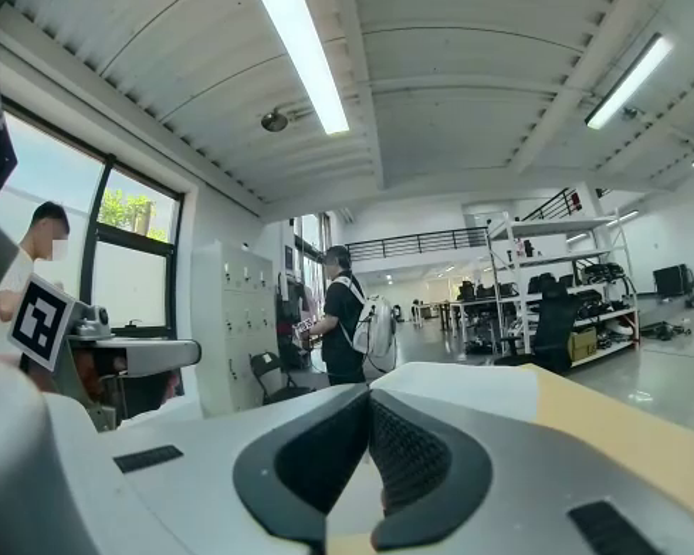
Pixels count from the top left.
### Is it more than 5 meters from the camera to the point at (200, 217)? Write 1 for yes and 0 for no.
0

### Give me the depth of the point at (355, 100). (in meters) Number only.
1.548

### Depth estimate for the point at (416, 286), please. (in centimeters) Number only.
535.9

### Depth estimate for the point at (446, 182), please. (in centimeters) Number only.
256.7

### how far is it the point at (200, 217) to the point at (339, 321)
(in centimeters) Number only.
192.5

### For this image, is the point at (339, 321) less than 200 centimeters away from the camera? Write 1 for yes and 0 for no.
1

